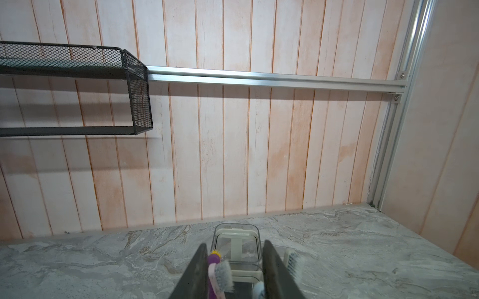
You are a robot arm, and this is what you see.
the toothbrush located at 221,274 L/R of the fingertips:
left
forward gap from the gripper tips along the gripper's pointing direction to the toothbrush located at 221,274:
0.011 metres
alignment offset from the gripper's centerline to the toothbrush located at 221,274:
left by 0.010 metres, then down by 0.044 metres
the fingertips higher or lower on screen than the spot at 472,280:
higher
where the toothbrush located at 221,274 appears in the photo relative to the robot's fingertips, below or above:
below
